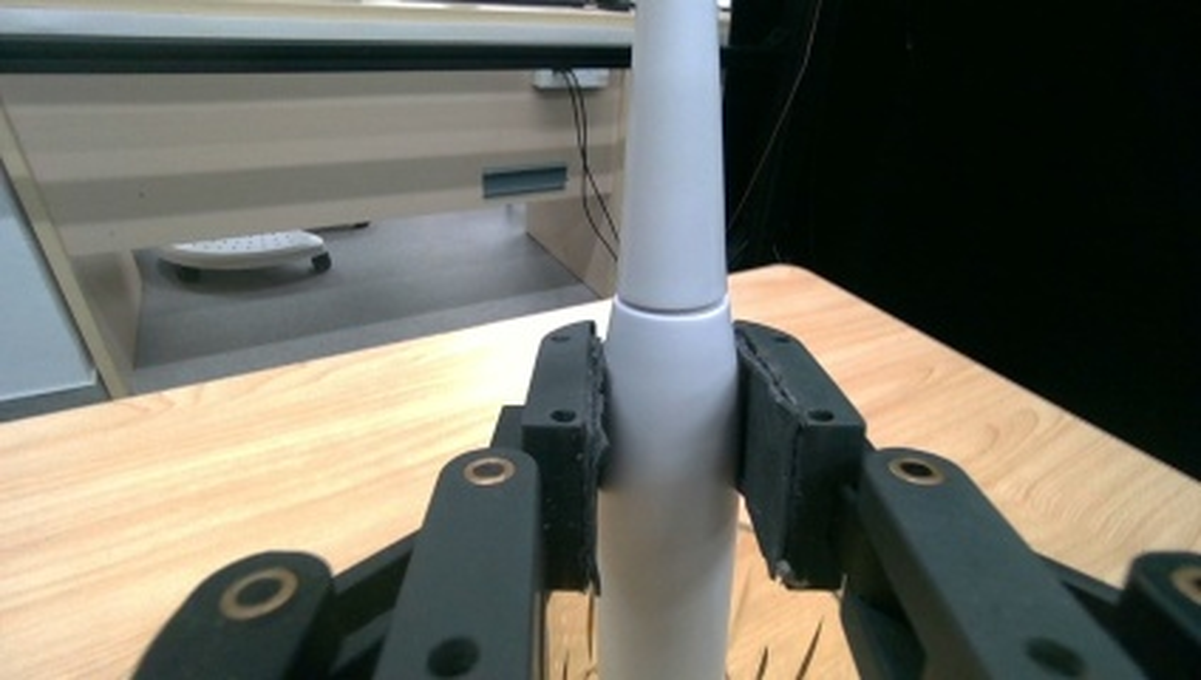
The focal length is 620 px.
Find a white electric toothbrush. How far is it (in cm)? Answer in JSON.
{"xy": [672, 426], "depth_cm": 9.2}
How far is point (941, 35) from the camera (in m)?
1.091
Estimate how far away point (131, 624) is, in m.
0.235
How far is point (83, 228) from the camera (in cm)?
103.0
